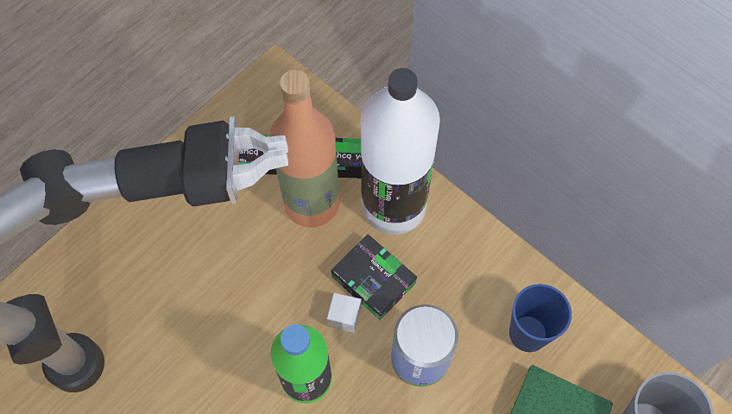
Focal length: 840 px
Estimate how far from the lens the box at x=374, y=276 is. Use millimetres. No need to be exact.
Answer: 1075 mm
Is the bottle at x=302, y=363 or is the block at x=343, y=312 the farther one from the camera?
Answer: the block
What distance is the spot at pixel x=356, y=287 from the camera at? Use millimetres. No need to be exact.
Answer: 1068 mm
